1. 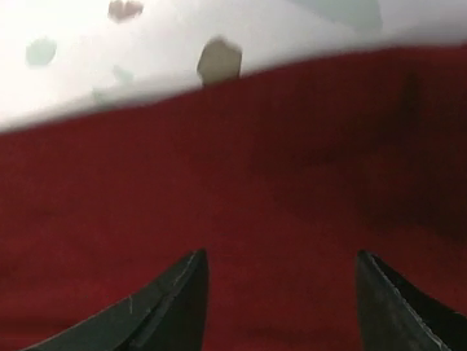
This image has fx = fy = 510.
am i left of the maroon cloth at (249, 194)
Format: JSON {"estimate": false}
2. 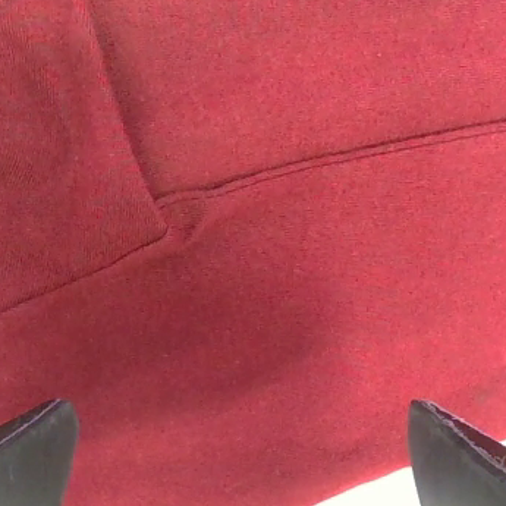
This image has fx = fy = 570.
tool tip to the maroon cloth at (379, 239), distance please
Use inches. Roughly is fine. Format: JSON {"estimate_in": 3}
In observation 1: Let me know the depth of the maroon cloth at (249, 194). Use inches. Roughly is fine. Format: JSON {"estimate_in": 7}
